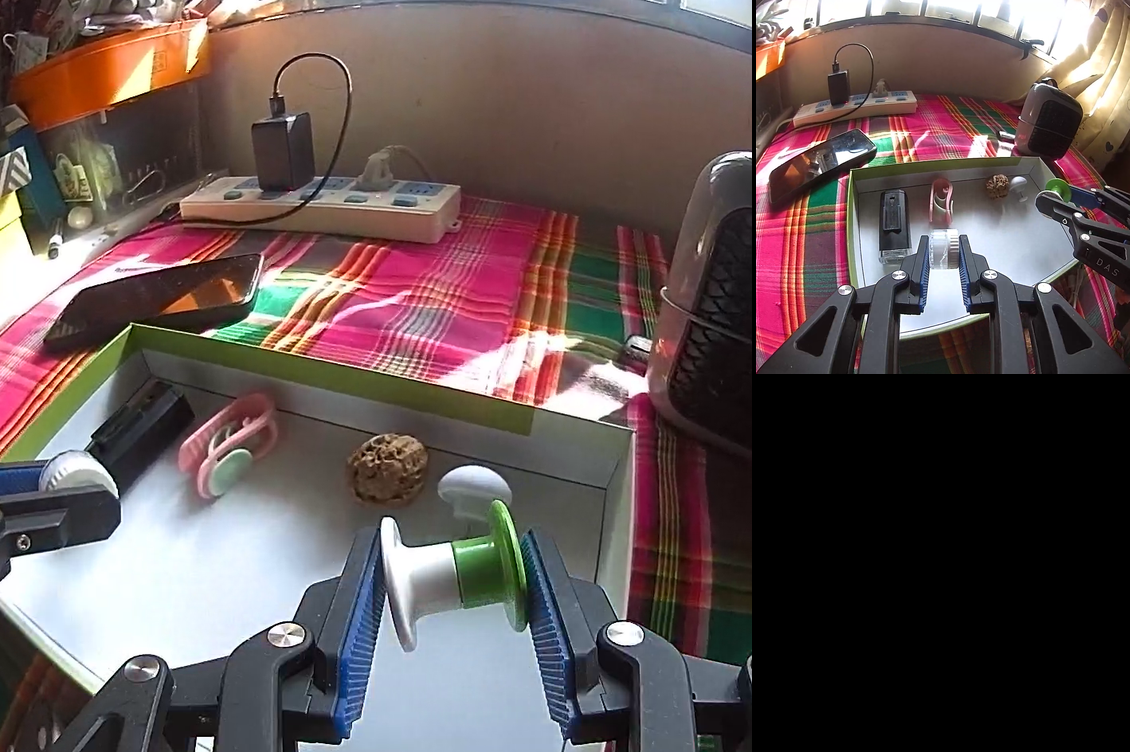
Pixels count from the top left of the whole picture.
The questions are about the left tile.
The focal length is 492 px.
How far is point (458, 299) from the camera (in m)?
0.291
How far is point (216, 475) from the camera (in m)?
0.175
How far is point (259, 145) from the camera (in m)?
0.343
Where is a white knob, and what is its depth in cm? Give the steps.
Location: (473, 487)
Edge pixels: (451, 507), (497, 474)
Apparent size = √((497 − 451)² + (507 − 474)²) = 57 px
Actual size ≈ 1.9 cm
Depth = focal length × actual size / apparent size = 492 × 1.9 / 57 = 16.4 cm
